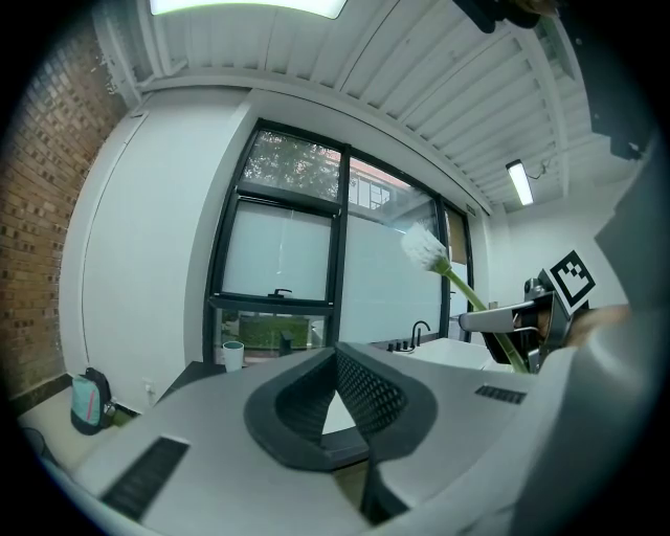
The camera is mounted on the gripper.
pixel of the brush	(427, 249)
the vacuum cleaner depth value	Not visible.
